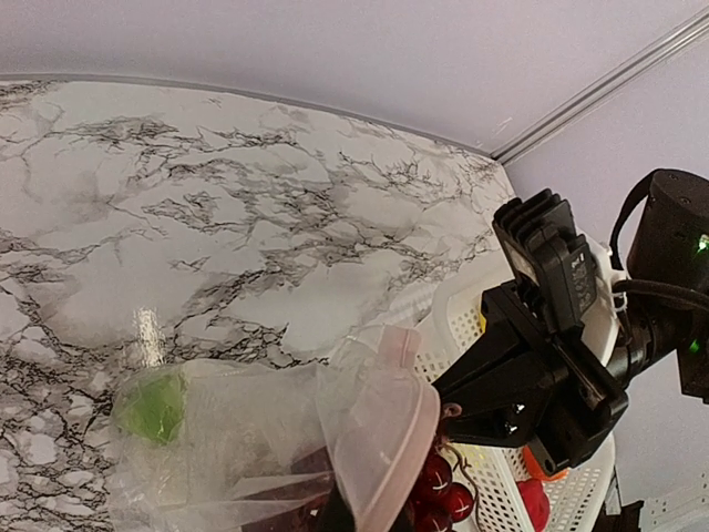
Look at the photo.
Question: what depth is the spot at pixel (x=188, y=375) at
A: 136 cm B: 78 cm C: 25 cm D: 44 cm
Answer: C

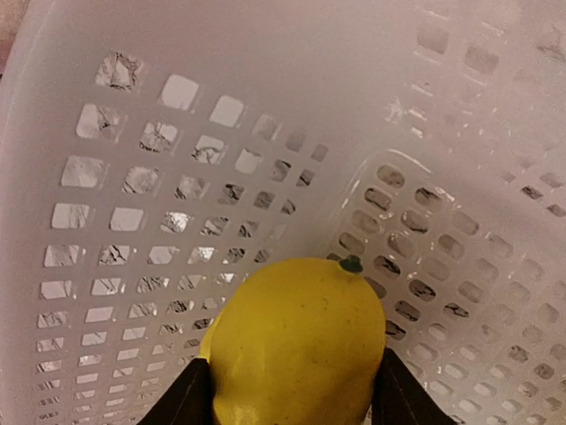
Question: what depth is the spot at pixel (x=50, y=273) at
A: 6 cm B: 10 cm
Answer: A

